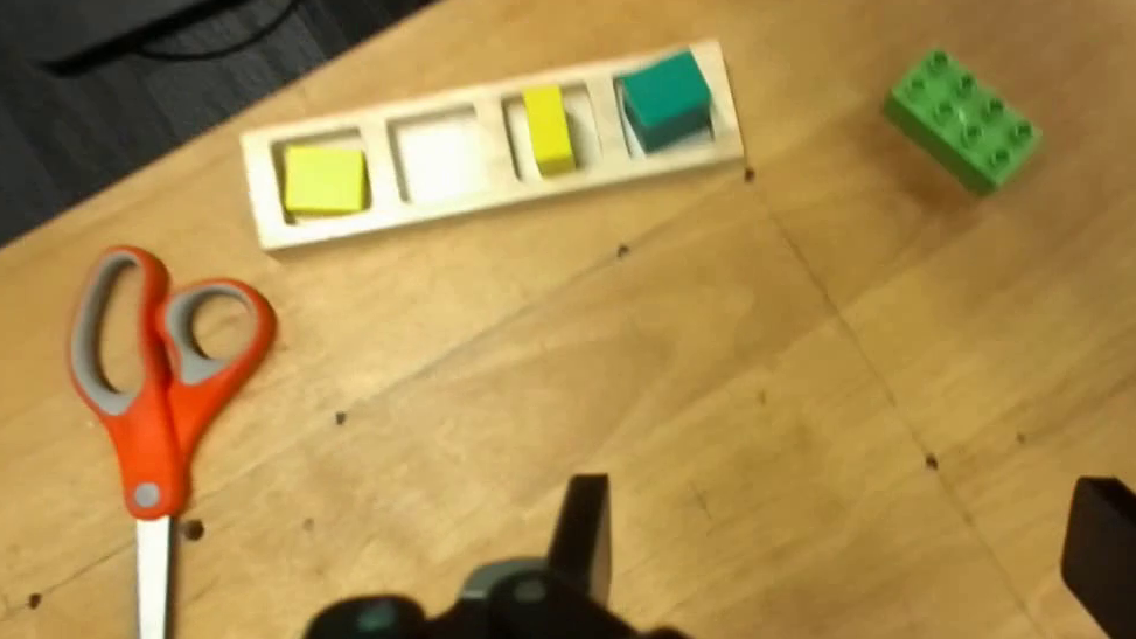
A straight line from the compartment tray at pixel (377, 165) to the green brick at pixel (963, 119) would be 257 millimetres long.
From the lens, the green brick at pixel (963, 119) is about 376 millimetres away.
The compartment tray at pixel (377, 165) lies at roughly 372 millimetres from the camera.
The longest measurement of the green brick at pixel (963, 119) is around 65 millimetres.
The true width of the compartment tray at pixel (377, 165) is 56 millimetres.
The real-world width of the green brick at pixel (963, 119) is close to 37 millimetres.
The longest measurement of the compartment tray at pixel (377, 165) is around 215 millimetres.
